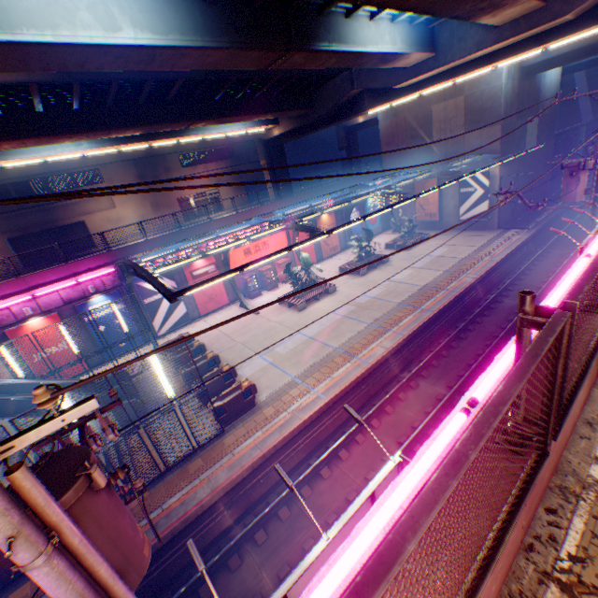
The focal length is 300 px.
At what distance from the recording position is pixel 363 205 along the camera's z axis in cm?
3406

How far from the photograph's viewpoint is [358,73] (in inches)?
882

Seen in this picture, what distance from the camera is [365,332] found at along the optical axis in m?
17.5

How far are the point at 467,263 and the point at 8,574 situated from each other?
92.4 ft

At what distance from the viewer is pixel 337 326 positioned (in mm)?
18734

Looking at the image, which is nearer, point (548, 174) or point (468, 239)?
point (468, 239)

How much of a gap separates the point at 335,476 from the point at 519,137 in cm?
3421

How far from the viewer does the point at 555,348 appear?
1.84 meters

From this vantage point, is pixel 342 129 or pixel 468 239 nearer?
pixel 468 239

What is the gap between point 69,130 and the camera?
1698 centimetres

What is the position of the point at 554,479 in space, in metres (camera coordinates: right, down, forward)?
(2.53, 1.79, 2.96)

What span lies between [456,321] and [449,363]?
462 cm

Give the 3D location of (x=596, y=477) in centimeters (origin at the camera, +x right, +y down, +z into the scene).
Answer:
(292, 175, 293)

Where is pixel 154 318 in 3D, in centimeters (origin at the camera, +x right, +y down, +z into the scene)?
(-1074, 143, 2225)

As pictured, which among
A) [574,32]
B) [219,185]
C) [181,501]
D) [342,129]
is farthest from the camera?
[342,129]

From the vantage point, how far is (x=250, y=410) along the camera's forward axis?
13625 mm

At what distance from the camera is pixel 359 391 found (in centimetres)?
1433

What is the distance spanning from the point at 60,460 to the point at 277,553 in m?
9.01

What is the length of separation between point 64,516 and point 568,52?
37.9m

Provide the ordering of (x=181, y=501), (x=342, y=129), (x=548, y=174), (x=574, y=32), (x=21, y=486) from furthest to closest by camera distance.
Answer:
(x=342, y=129), (x=548, y=174), (x=574, y=32), (x=181, y=501), (x=21, y=486)

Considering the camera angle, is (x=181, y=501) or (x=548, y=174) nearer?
(x=181, y=501)

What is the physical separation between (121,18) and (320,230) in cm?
937

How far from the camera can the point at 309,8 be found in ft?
41.4
